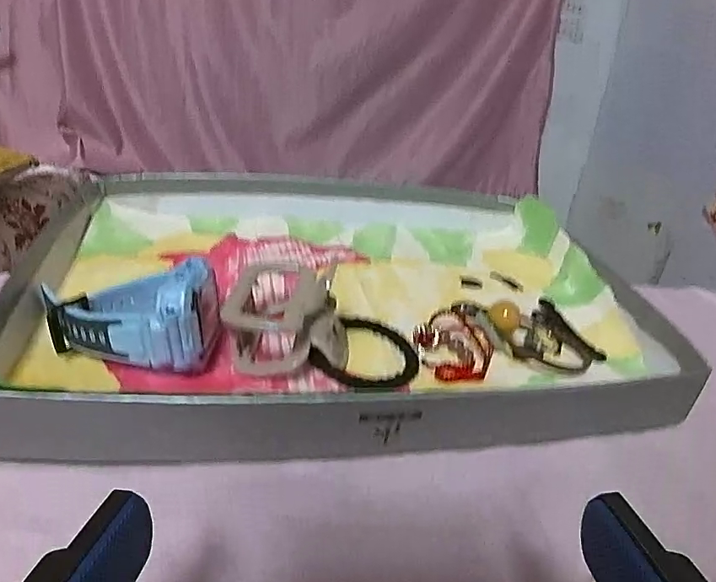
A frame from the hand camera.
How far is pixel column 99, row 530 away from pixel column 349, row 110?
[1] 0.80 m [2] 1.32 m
2
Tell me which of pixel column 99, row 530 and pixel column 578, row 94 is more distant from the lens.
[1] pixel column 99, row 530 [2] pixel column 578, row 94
2
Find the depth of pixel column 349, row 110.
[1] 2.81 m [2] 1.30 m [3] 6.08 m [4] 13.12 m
2
